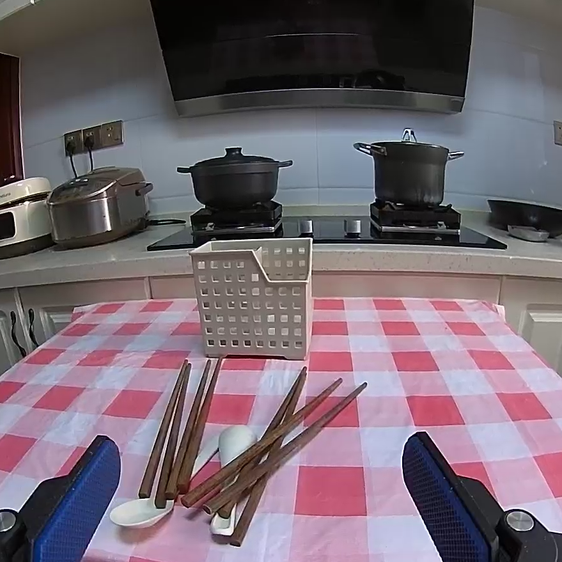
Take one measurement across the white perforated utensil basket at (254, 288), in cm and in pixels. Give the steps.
Physical size ≈ 14.7 cm
Edge pixels: (197, 298), (311, 298)
Apparent size = 311 - 197 = 114 px
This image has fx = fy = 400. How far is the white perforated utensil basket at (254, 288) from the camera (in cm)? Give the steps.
Distance = focal length * physical size / apparent size = 400 * 14.7 / 114 = 51.6 cm
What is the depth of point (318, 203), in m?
1.245
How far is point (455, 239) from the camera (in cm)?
80.7
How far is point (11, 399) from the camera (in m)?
0.454
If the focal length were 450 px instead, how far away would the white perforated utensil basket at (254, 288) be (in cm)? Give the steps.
Distance = focal length * physical size / apparent size = 450 * 14.7 / 114 = 58.0 cm
